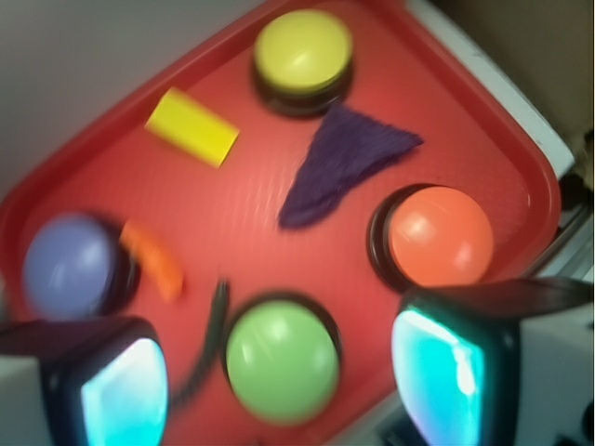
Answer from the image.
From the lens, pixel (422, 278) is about 0.211 m away.
